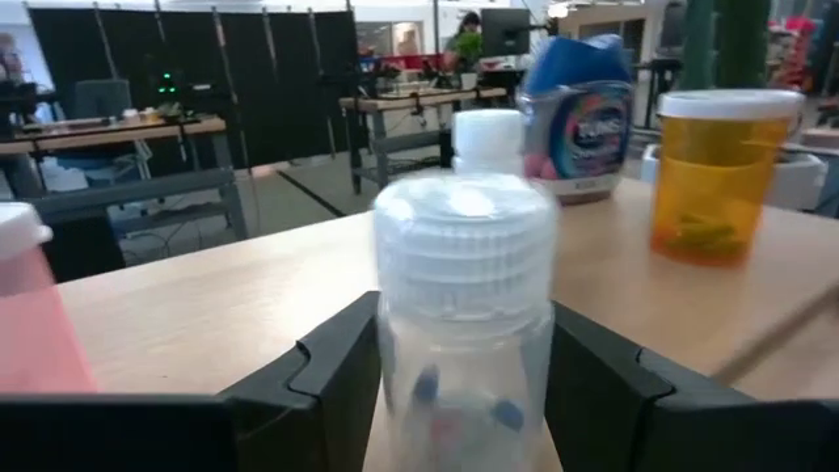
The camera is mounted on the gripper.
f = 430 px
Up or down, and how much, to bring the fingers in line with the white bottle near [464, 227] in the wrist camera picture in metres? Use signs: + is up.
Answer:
0.032
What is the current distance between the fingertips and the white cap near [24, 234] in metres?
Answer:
0.096
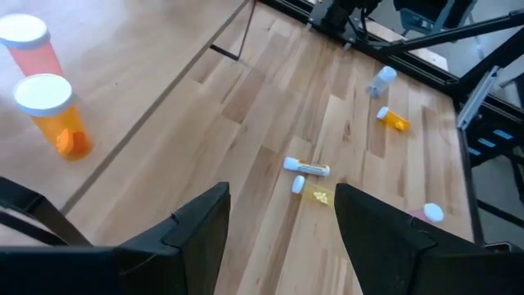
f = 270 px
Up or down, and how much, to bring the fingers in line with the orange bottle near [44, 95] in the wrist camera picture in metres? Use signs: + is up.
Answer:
0.034
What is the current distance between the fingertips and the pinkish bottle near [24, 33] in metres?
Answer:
0.189
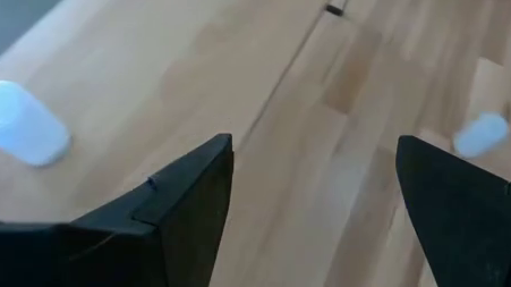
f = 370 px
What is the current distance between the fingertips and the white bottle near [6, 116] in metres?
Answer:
0.184
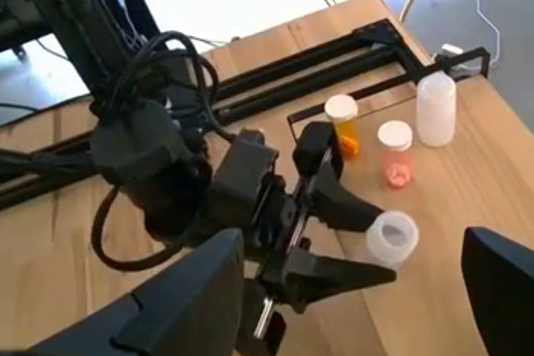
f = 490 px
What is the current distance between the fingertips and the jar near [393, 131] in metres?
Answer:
0.305
